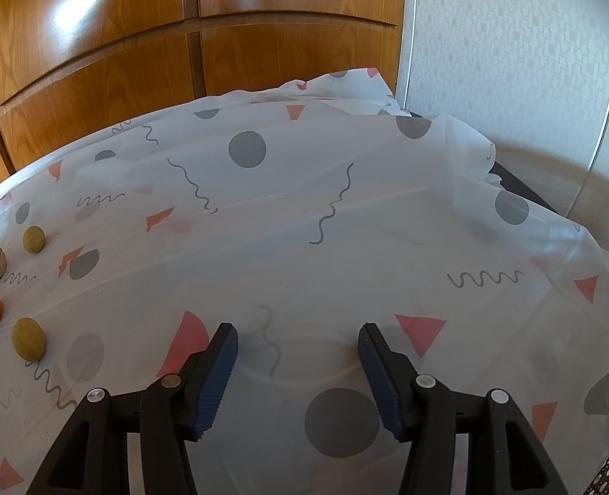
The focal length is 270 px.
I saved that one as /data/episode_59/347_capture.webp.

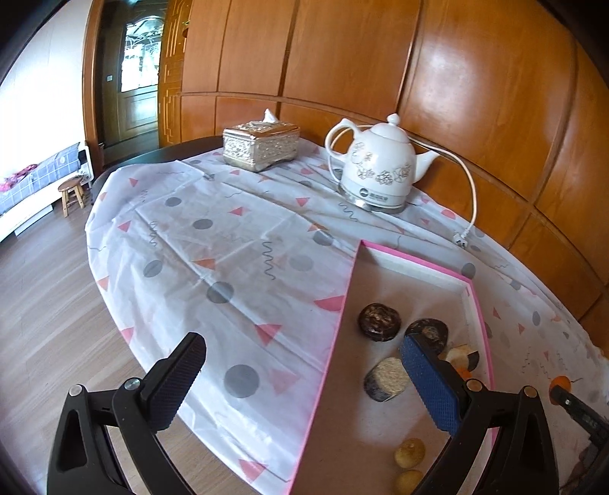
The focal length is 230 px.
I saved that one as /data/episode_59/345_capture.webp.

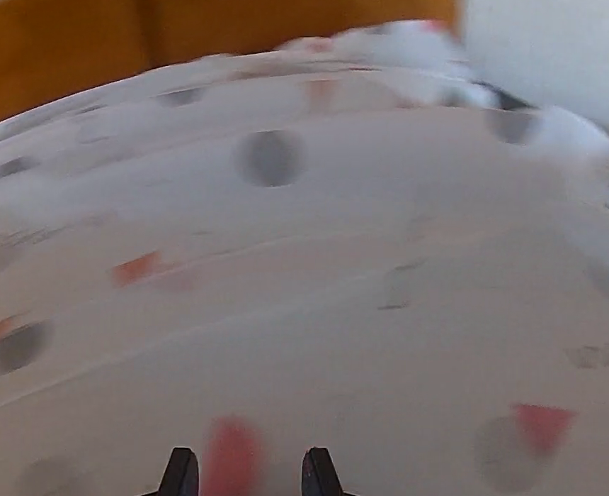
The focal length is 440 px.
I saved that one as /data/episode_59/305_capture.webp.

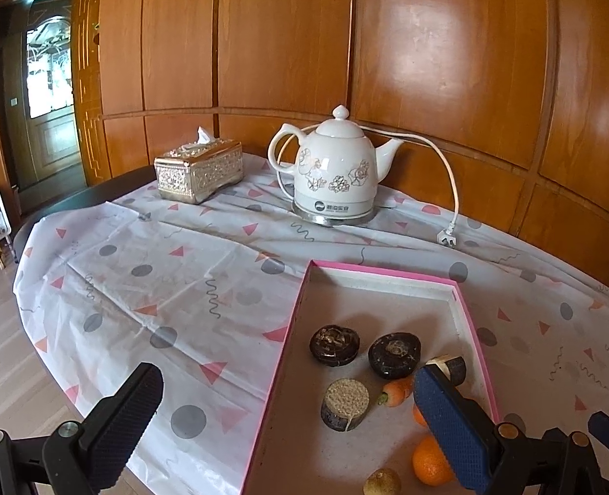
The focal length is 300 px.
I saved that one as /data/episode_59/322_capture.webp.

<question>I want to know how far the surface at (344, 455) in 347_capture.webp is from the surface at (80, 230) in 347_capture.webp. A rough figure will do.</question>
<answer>Around 25 centimetres.</answer>
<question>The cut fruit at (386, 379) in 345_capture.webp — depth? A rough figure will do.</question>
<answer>Maybe 16 centimetres.</answer>
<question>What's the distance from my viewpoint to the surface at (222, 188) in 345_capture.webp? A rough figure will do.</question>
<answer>Roughly 41 centimetres.</answer>
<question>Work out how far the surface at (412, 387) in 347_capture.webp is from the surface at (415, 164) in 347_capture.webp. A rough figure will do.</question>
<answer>The distance is about 18 centimetres.</answer>
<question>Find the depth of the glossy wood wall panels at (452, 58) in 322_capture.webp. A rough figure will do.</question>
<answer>41 centimetres, roughly.</answer>
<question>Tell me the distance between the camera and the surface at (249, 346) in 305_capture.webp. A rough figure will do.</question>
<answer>Depth: 16 centimetres.</answer>
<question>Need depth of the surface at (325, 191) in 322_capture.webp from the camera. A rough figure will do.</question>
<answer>Approximately 47 centimetres.</answer>
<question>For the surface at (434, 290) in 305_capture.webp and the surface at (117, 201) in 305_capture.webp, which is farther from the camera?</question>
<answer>The surface at (117, 201) in 305_capture.webp.</answer>
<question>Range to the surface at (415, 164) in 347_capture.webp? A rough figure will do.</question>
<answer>19 centimetres, roughly.</answer>
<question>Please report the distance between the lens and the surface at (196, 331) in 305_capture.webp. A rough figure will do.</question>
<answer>About 17 centimetres from the camera.</answer>
